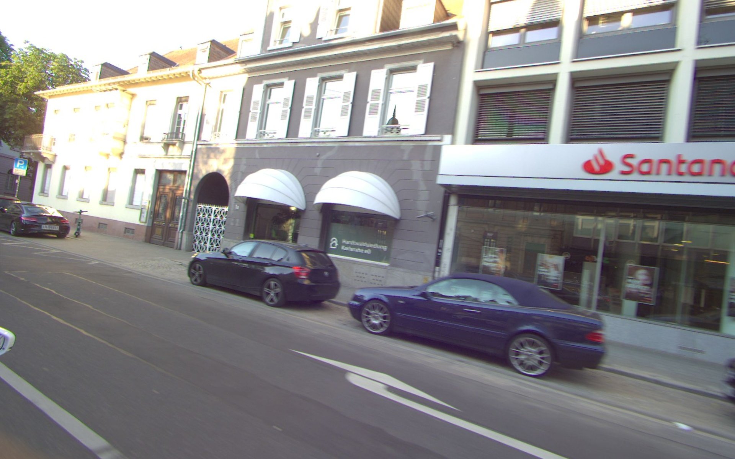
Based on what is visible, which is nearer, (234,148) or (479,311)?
(479,311)

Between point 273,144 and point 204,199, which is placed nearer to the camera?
point 273,144

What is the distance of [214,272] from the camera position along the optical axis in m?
9.33

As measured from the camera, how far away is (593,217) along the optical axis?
9.67m

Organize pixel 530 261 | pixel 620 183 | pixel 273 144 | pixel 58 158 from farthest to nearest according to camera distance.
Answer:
pixel 58 158, pixel 273 144, pixel 530 261, pixel 620 183

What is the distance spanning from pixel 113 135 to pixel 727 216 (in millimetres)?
25268

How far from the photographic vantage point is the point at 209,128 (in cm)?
1737

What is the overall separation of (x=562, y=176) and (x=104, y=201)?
76.6ft

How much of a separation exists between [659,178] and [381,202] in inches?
272

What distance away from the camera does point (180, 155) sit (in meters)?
18.2

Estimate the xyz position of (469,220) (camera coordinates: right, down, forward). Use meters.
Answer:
(3.37, -0.63, 12.62)

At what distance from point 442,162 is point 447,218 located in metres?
1.86

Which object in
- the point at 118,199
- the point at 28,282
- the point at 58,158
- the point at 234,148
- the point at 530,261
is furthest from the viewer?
the point at 58,158

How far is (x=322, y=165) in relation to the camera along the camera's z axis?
1400 centimetres

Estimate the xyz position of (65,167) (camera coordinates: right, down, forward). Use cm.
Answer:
(-1934, -442, 2407)

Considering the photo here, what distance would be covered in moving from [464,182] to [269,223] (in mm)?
9318

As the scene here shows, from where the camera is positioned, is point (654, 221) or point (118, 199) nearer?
point (654, 221)

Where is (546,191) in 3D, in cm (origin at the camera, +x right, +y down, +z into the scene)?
(451, -118, 962)

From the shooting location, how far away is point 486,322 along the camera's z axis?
6037mm

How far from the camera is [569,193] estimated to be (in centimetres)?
952

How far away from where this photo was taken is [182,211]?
58.2 ft

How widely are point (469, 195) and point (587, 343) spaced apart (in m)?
6.37

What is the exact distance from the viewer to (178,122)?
19263 millimetres
